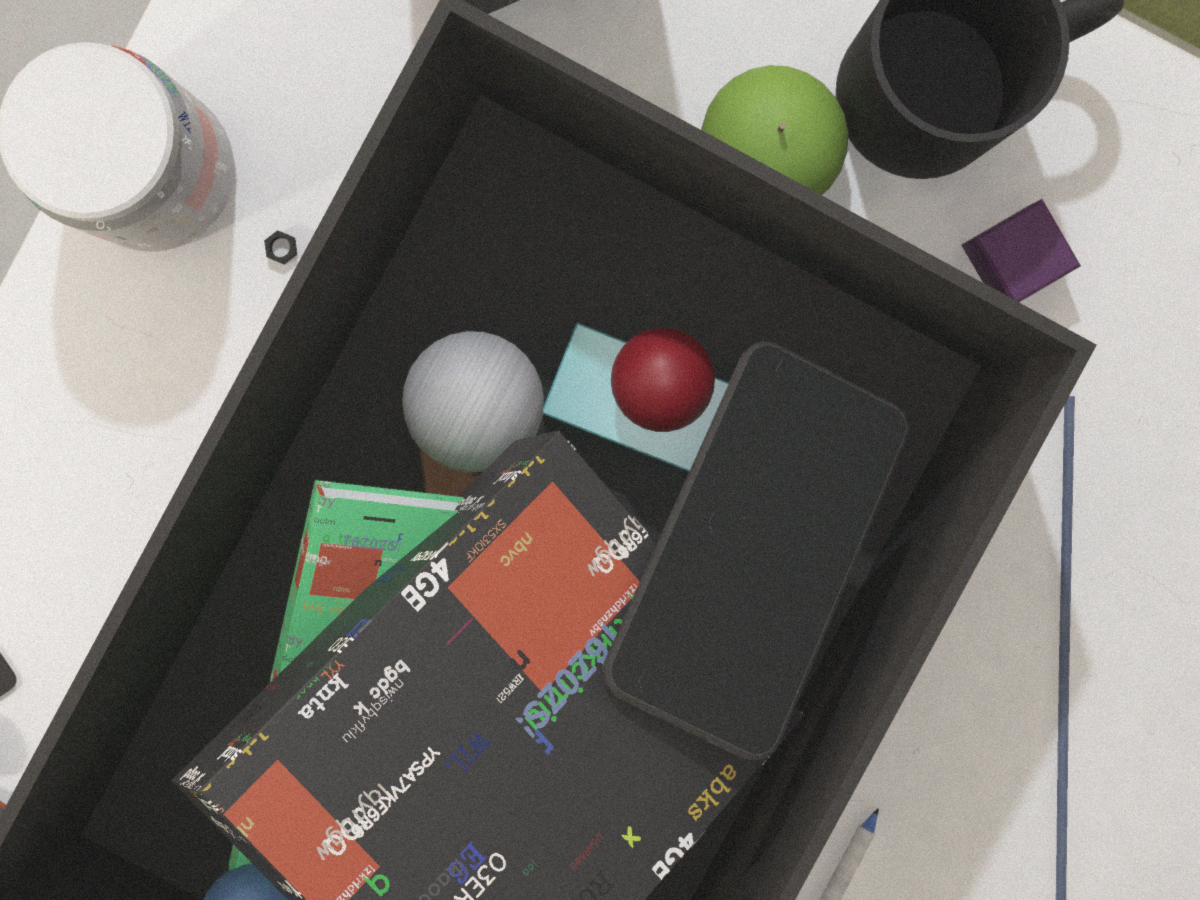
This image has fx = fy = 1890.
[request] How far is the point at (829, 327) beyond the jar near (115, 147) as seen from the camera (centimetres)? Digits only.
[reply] 11.2
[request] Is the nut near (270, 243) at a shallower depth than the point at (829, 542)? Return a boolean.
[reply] False
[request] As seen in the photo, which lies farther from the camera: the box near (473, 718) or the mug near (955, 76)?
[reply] mug
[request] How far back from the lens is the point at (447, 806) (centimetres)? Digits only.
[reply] 65.5
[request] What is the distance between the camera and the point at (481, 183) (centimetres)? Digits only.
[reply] 83.0
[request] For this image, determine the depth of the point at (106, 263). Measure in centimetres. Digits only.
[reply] 83.3
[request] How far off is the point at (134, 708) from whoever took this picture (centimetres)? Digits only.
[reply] 79.3
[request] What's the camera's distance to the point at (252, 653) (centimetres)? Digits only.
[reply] 83.2
